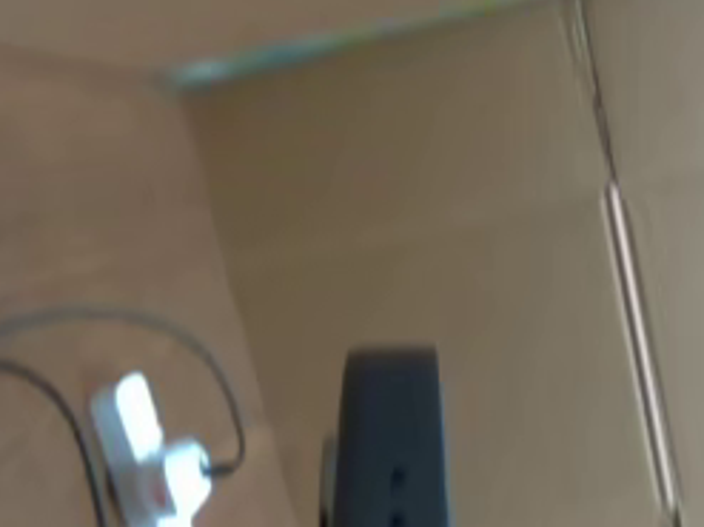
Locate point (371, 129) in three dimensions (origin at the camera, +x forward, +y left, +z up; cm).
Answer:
(102.4, -2.3, 14.4)

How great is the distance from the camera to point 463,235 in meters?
1.02

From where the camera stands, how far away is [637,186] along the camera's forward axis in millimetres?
984

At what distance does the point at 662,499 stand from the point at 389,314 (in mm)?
378

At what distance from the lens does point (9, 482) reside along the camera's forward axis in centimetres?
56.3

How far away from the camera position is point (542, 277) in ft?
3.33

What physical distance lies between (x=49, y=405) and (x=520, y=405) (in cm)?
57.2

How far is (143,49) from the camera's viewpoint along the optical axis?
2.763ft

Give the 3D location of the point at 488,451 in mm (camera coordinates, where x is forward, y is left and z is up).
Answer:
(1049, -158, -217)

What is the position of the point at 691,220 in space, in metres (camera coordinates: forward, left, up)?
(0.980, -0.362, 0.045)

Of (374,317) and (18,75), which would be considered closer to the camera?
(18,75)

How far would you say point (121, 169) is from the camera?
0.84 metres

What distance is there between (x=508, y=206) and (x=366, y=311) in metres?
0.20

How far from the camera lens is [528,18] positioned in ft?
3.22

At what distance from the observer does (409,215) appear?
1029 mm

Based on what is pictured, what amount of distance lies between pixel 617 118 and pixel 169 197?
18.48 inches

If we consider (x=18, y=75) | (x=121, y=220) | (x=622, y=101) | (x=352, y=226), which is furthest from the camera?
(x=352, y=226)

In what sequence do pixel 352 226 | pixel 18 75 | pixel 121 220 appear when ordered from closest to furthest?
1. pixel 18 75
2. pixel 121 220
3. pixel 352 226

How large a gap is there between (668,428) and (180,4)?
0.68 meters

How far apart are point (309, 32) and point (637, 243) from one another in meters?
0.41

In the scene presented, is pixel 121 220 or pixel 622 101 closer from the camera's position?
pixel 121 220

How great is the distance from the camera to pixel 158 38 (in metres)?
0.81

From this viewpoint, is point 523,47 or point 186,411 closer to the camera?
point 186,411
